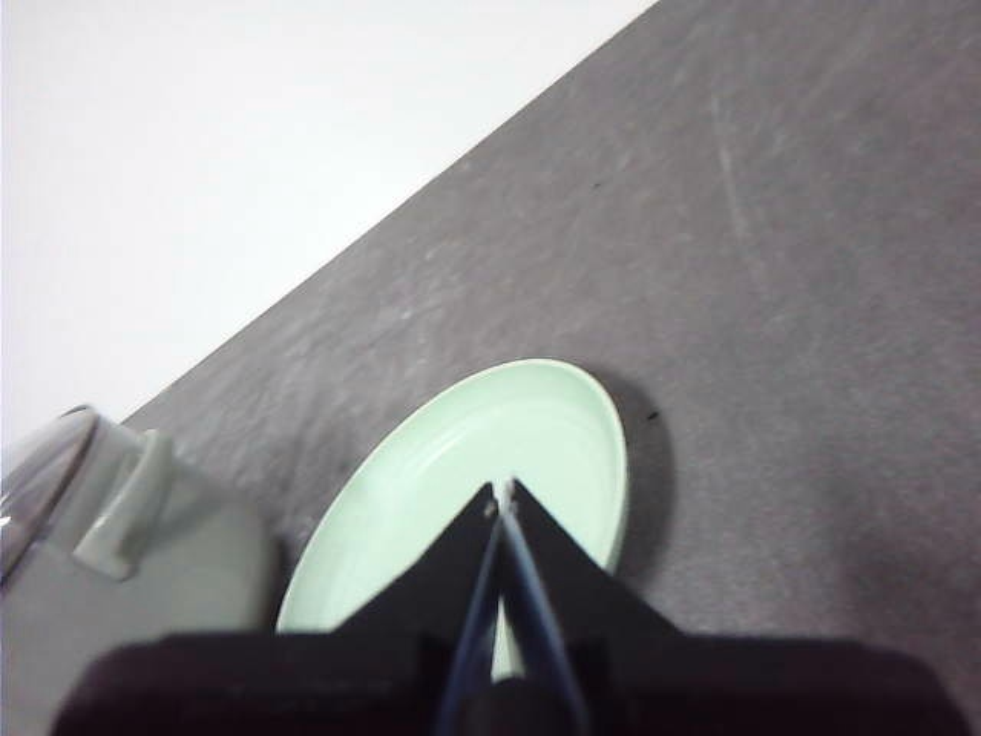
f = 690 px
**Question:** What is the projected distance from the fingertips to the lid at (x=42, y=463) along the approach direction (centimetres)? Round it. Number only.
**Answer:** 28

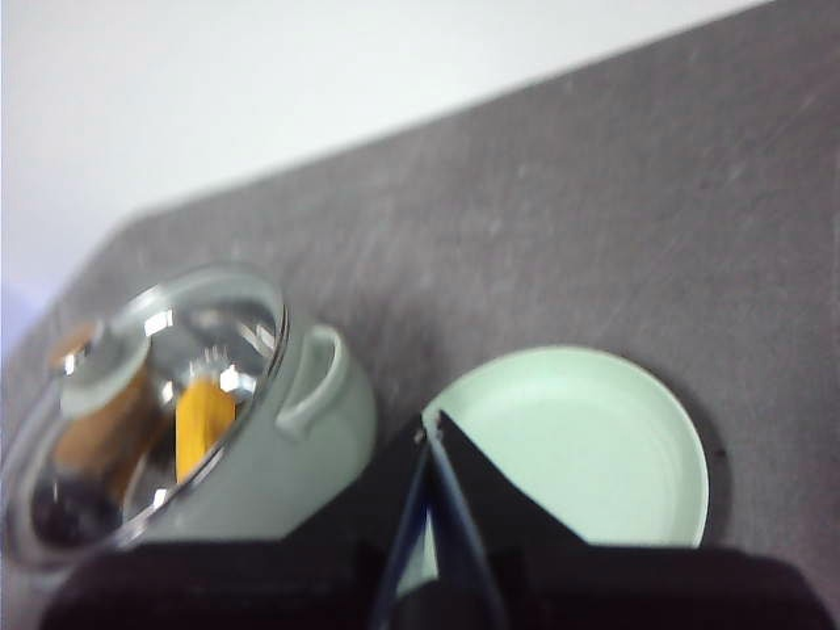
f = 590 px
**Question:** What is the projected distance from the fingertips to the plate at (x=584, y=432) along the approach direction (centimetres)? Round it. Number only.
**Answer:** 22

